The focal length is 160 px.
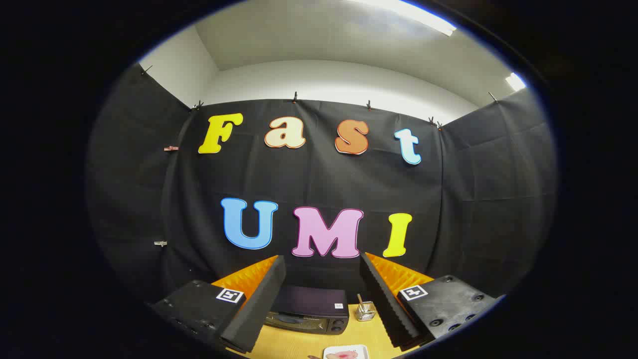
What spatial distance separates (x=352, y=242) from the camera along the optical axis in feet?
2.444

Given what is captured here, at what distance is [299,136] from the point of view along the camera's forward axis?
832mm

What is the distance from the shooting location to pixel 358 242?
74.7cm

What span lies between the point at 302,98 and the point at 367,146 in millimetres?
616

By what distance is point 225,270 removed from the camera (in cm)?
65.5

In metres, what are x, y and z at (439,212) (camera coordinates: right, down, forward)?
(0.738, 0.222, 0.809)

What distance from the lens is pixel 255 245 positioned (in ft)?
2.340

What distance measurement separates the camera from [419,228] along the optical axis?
78.2cm

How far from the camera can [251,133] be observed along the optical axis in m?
0.811

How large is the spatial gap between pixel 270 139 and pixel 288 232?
562mm

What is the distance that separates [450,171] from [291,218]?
1.042 m

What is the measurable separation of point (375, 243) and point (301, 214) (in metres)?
0.419

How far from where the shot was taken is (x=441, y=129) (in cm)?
92.1

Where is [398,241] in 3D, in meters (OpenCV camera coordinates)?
(0.414, 0.375, 0.762)
